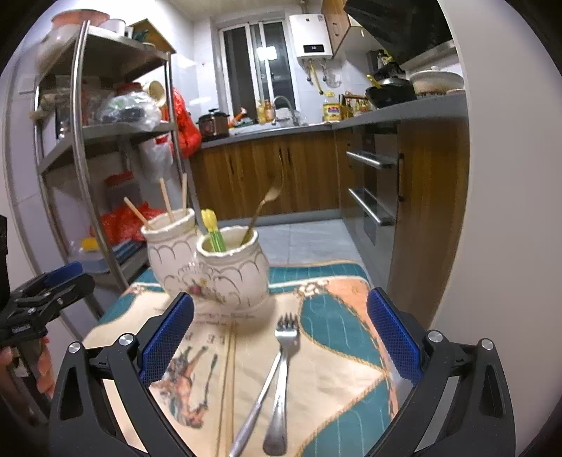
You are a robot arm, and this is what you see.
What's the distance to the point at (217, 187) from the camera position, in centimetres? 171.5 centimetres
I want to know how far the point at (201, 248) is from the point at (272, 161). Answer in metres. 1.458 metres
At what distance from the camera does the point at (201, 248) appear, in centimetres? 26.0 centimetres
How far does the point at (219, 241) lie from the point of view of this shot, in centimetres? 28.3 centimetres
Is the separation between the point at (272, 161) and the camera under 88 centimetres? No
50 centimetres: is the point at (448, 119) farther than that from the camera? No
